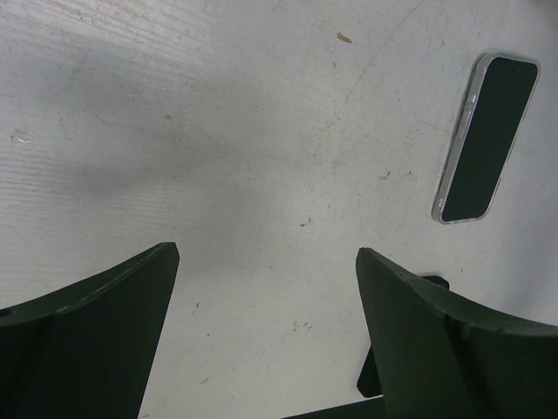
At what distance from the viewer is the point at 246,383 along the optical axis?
0.304m

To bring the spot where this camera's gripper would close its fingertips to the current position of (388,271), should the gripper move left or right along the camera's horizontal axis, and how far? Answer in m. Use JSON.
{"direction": "right", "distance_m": 0.041}

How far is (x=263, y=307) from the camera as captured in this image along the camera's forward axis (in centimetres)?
27.7

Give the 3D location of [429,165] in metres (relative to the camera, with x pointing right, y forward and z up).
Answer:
(0.133, 0.298, 0.042)

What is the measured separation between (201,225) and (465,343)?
0.184 m

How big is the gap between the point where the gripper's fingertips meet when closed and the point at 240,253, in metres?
0.101

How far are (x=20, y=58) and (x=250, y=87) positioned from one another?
11.3 centimetres

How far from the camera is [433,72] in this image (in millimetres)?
260

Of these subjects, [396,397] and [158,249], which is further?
[158,249]

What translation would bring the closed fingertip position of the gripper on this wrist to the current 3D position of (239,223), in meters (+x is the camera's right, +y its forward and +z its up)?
(-0.021, 0.088, 0.010)

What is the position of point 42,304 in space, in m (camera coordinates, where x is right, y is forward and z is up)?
(-0.057, 0.082, -0.022)

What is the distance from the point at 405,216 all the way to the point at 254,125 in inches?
6.75

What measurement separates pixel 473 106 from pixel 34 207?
319mm

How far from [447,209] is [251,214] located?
193mm

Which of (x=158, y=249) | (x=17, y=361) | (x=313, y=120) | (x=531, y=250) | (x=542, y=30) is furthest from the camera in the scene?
(x=531, y=250)

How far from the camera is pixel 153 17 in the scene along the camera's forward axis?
170 mm

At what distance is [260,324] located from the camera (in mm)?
283

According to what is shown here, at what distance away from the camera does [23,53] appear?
0.154 metres

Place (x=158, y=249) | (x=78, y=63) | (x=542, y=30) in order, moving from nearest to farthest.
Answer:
(x=158, y=249), (x=78, y=63), (x=542, y=30)

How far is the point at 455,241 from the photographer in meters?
0.360

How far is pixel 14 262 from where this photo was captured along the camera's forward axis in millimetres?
186

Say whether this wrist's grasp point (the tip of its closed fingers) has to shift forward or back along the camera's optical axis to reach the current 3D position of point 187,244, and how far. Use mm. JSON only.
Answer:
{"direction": "forward", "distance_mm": 77}

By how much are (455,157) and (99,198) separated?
0.281 m

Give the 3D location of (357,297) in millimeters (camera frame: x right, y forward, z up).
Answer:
(75, 324, -79)

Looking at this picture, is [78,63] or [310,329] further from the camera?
[310,329]

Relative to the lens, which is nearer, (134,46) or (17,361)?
(17,361)

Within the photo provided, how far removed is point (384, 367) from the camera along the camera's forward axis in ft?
0.367
